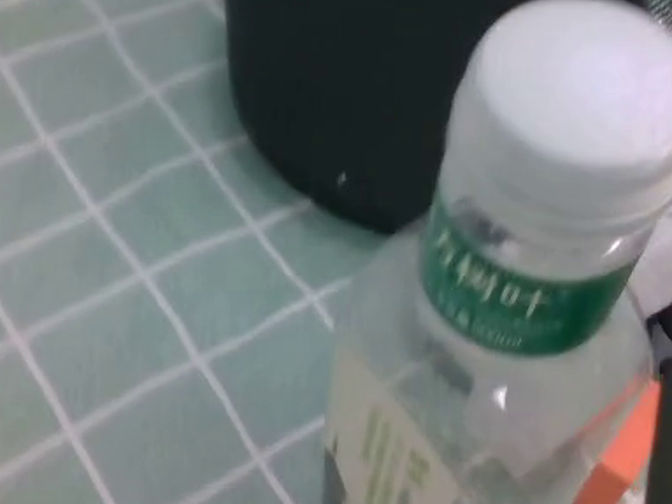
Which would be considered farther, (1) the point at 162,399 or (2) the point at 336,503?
(1) the point at 162,399

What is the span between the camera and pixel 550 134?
158 mm

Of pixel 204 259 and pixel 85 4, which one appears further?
pixel 85 4

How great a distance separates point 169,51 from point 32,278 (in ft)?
0.39

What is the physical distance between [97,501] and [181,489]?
2.6cm

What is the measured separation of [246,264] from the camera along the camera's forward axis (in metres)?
0.39

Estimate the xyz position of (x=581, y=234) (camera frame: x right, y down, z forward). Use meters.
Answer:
(0.039, -0.003, 0.167)

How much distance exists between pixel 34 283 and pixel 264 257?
82 mm

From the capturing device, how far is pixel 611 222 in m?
0.16

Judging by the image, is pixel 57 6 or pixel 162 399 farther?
pixel 57 6

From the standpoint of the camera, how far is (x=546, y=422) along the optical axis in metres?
0.21

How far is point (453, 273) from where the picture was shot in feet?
0.62

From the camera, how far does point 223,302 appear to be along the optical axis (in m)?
0.38

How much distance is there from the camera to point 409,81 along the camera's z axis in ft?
1.20

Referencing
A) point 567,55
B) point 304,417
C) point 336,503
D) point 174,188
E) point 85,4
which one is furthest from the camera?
point 85,4

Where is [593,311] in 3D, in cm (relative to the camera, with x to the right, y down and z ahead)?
(4.6, 1.1, 19.0)

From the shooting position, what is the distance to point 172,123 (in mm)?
422

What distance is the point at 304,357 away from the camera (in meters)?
0.37

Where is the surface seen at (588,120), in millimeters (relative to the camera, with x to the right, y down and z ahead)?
(38, -20, 159)

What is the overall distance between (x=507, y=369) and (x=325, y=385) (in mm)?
165

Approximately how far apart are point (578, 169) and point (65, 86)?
1.030ft

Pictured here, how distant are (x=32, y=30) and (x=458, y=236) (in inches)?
12.50

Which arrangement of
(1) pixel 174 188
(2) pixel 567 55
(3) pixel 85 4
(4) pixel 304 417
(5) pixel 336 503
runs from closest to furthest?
(2) pixel 567 55
(5) pixel 336 503
(4) pixel 304 417
(1) pixel 174 188
(3) pixel 85 4
